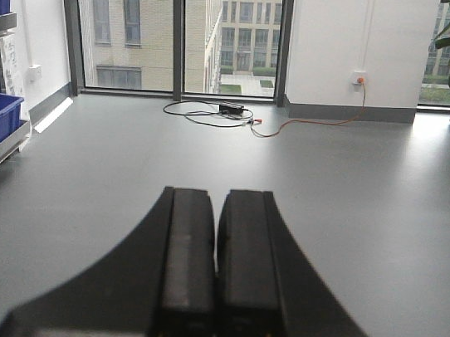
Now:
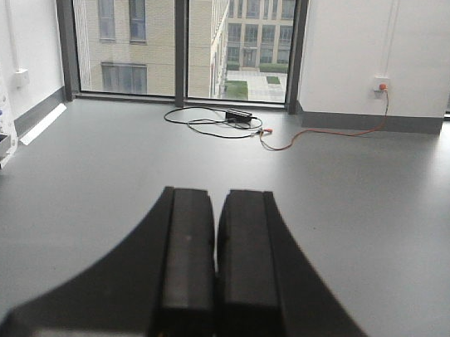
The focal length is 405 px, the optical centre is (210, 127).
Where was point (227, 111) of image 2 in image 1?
[221, 104]
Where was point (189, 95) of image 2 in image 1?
[186, 90]
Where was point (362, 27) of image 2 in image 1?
[341, 27]
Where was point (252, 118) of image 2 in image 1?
[244, 110]
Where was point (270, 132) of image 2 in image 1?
[260, 122]
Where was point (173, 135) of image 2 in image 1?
[172, 125]
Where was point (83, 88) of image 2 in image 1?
[87, 84]
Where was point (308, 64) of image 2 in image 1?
[294, 60]
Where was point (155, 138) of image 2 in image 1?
[156, 127]
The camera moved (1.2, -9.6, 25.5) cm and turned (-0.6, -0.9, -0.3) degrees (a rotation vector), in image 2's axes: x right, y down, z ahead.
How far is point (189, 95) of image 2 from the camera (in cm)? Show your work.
Same point in image 1: (186, 90)
Lens distortion: small
With the camera's turn undone = (186, 90) rotated by (0.6, 0.9, 0.3) degrees = (193, 86)
Shift in y = 86 - 95 = -9 px, too small to triangulate
Estimated depth ≈ 299.0 cm
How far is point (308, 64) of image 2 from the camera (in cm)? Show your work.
Same point in image 1: (294, 60)
Lens distortion: small
With the camera's turn undone = (294, 60) rotated by (0.6, 0.9, 0.3) degrees = (301, 56)
Shift in y = 56 - 64 = -8 px, too small to triangulate
Estimated depth ≈ 261.8 cm
